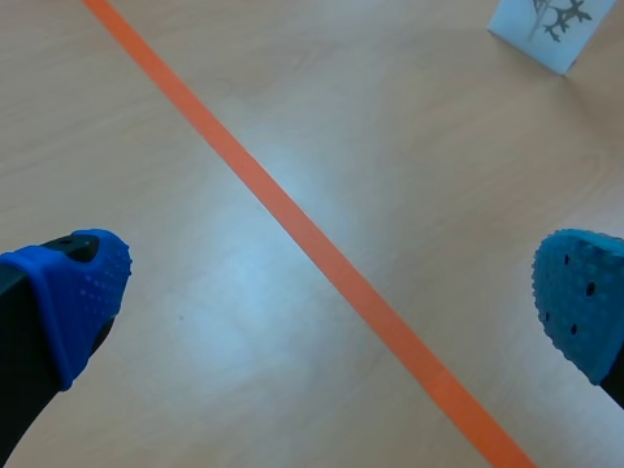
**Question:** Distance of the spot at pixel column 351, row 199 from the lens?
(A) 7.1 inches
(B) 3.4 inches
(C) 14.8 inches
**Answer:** (C)

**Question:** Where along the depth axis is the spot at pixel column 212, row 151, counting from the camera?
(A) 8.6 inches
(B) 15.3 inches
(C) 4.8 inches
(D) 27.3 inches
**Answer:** (B)

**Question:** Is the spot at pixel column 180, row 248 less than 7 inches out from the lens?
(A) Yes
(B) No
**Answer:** (B)

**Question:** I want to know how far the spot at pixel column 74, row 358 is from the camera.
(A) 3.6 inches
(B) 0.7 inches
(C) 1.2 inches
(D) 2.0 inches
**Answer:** (A)

